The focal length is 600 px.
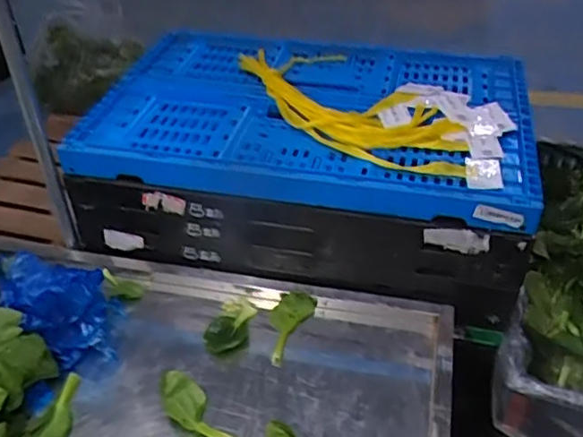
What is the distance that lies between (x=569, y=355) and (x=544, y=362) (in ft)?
0.102

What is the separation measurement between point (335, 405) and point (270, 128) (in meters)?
0.345

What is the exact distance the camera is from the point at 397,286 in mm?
740

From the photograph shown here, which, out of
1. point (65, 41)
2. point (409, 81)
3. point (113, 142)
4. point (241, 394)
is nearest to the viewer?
point (241, 394)

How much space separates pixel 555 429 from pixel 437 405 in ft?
0.579

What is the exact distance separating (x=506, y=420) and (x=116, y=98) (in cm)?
64.9

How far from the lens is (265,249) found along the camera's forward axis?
29.89 inches

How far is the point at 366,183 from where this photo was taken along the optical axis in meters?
0.669

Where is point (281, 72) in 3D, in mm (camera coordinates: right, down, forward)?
(-14, -201, 828)

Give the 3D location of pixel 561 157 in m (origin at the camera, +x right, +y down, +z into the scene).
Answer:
(0.452, -0.103, 0.998)

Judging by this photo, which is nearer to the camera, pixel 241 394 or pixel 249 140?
pixel 241 394

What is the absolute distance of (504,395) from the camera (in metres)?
0.693

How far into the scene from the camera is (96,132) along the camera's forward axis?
2.516ft

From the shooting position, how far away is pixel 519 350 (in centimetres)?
71.5

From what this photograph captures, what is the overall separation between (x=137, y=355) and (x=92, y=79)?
1.598 meters

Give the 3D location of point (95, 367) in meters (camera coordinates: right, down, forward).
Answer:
(-0.236, 0.180, 0.727)

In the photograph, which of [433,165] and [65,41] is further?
[65,41]

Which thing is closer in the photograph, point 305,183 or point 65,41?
point 305,183

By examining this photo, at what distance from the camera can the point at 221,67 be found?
901 millimetres

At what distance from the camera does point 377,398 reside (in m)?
0.663

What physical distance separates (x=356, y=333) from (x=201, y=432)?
0.235m

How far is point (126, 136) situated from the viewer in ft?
2.517

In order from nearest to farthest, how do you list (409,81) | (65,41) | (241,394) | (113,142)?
(241,394)
(113,142)
(409,81)
(65,41)
